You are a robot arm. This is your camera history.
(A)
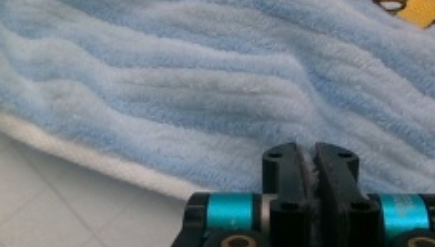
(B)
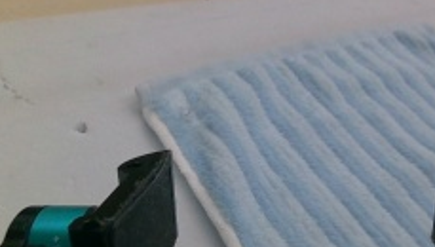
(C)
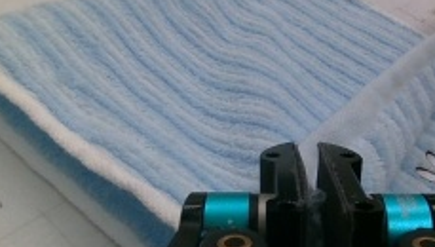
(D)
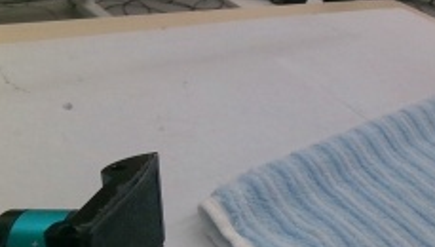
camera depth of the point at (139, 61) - 32.7 cm
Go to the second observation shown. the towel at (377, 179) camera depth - 20.4 cm
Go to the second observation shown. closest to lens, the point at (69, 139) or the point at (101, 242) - the point at (101, 242)
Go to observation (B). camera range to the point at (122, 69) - 23.4 cm
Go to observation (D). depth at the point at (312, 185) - 23.2 cm
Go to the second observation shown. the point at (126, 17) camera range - 27.0 cm
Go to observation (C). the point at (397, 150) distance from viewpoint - 17.8 cm
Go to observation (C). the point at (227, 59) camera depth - 22.6 cm
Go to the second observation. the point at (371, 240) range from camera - 17.6 cm
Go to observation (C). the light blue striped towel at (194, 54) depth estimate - 22.4 cm
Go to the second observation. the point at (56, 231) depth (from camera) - 7.7 cm
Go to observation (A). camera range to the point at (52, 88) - 13.0 cm
